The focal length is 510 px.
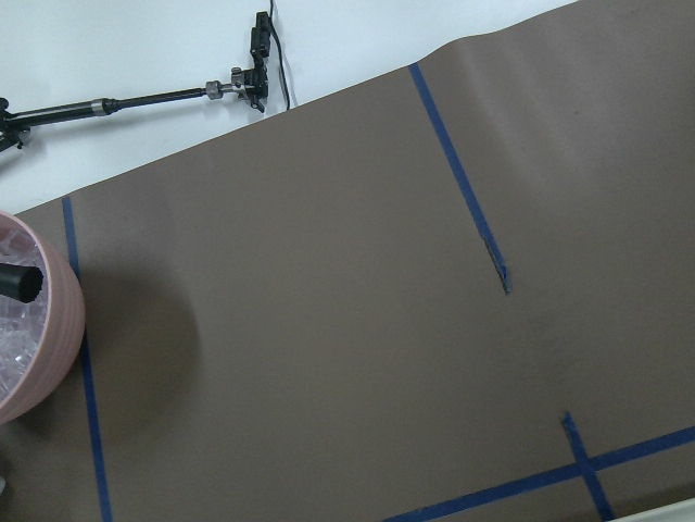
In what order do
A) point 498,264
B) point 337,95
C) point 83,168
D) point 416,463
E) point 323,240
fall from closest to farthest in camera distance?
point 416,463, point 498,264, point 323,240, point 337,95, point 83,168

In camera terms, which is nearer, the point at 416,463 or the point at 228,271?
the point at 416,463

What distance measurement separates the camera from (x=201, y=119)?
0.670 meters

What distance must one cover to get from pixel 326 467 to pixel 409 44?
502 millimetres

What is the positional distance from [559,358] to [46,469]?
1.549 feet

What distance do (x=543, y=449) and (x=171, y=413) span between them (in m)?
0.321

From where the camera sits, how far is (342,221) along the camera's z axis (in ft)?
1.580

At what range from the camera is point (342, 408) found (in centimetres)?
43.3

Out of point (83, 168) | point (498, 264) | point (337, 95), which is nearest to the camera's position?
point (498, 264)

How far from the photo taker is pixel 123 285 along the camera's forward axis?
1.666 ft

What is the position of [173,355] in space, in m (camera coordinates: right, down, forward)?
(-0.165, 0.086, 0.477)

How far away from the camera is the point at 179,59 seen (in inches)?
27.58

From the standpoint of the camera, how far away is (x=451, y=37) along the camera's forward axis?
2.035ft

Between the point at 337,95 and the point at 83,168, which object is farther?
the point at 83,168

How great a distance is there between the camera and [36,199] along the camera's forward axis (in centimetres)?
68.5

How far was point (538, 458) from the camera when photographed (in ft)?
1.291

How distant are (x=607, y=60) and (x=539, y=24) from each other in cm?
7.6

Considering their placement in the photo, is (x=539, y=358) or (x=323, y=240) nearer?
(x=539, y=358)

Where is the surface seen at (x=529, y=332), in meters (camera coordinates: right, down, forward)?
(0.151, 0.057, 0.421)

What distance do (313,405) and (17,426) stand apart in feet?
0.971

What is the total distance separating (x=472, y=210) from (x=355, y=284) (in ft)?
0.414

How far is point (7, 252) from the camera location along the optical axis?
475 millimetres

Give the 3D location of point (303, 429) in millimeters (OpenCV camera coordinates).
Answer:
(-38, 142, 434)
